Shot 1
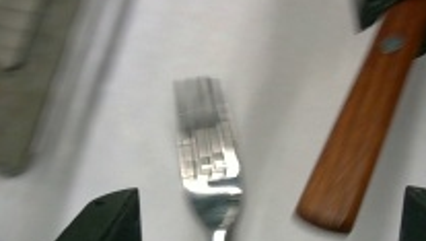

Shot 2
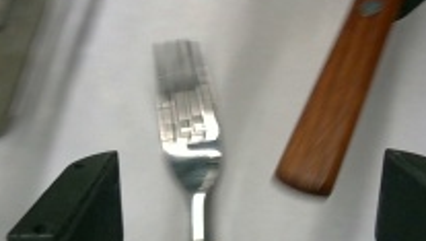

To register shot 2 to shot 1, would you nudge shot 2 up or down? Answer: down
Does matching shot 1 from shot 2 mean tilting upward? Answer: yes
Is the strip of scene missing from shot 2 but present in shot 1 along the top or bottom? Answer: top
